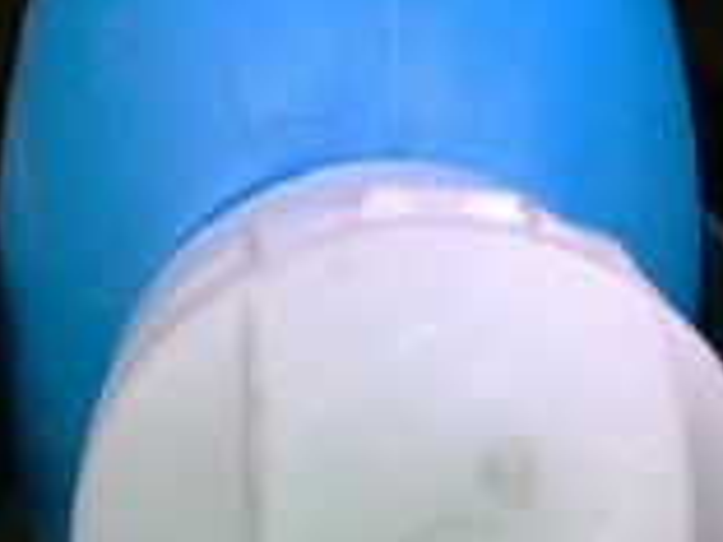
Q: From the camera, how far is pixel [113, 6], in millimetres?
A: About 75 mm.
Q: How far does pixel [419, 539] lie from the point of view of this shot, in millimetres?
A: About 54 mm.
Q: Looking at this photo, what's the depth of pixel [349, 57], in millimetres?
A: About 70 mm.
Q: Checking: how far is pixel [386, 530] from my camera right now, in millimetres?
A: About 54 mm.
Q: Please verify whether the lens is less than 130 mm from pixel [590, 530].
A: Yes.
Q: Where along the depth axis is pixel [614, 423], counting from the camera, in millimetres?
A: About 56 mm.
Q: What is the distance between the camera and pixel [470, 386], in millimetres?
A: About 55 mm.
